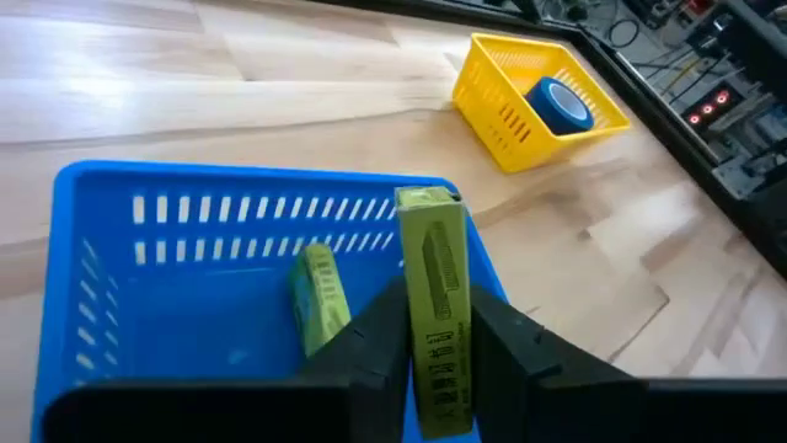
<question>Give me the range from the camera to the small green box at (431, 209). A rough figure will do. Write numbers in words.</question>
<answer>seventy-six millimetres</answer>
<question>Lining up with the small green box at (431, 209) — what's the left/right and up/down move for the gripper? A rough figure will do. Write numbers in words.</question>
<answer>four millimetres to the left, then thirty-two millimetres up</answer>
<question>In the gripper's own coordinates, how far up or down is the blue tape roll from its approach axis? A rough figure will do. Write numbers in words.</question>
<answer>thirty-three millimetres up</answer>
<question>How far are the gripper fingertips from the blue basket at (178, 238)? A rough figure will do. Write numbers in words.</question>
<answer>one hundred forty-one millimetres</answer>
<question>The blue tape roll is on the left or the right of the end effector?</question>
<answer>right</answer>
